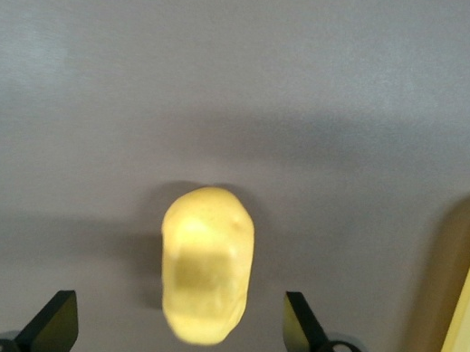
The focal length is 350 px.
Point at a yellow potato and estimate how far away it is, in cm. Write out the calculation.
Position in the image: (206, 225)
Endpoints: (208, 187), (208, 344)
Size in pixels = 344 - 187 = 157 px
Physical size ≈ 8.8 cm
Distance from the camera = focal length × physical size / size in pixels = 350 × 8.8 / 157 = 19.6 cm
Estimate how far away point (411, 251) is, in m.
0.243
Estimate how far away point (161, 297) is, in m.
0.241
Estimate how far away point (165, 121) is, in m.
0.214
